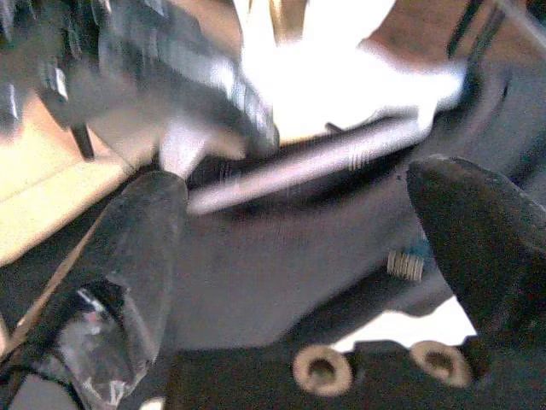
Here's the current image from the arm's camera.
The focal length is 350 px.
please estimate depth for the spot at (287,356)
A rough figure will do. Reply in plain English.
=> That's 47 millimetres.
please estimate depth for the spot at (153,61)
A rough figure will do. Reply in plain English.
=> That's 112 millimetres.
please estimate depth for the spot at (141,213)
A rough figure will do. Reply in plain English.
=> That's 72 millimetres.
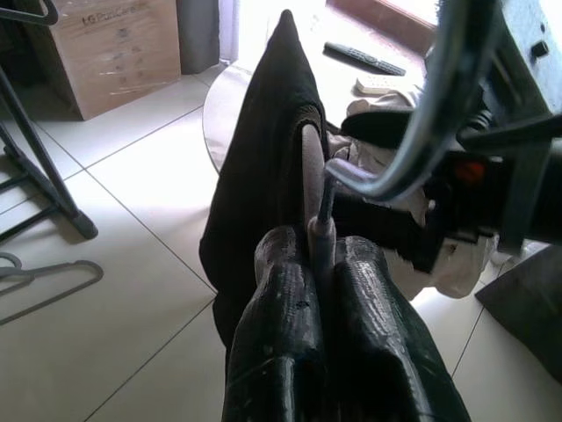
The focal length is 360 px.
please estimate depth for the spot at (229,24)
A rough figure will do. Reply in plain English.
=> That's 1236 millimetres.
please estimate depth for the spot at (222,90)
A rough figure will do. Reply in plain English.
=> That's 636 millimetres.
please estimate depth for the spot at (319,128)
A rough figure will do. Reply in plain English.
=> That's 136 millimetres.
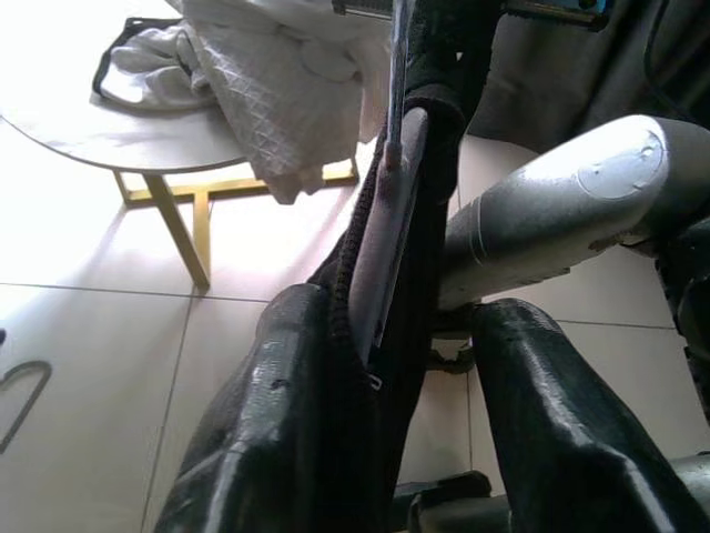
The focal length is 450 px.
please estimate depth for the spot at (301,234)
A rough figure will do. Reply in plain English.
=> That's 975 millimetres.
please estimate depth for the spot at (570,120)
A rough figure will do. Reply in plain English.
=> That's 978 millimetres.
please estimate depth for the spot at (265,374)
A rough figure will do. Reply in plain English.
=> That's 66 millimetres.
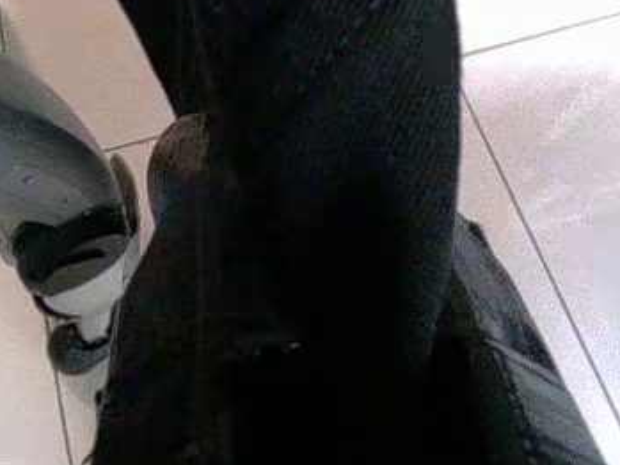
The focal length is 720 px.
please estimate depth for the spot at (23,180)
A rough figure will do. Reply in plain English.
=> That's 349 millimetres.
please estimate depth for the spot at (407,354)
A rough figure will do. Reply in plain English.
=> That's 63 millimetres.
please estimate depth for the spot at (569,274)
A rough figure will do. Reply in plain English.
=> That's 823 millimetres.
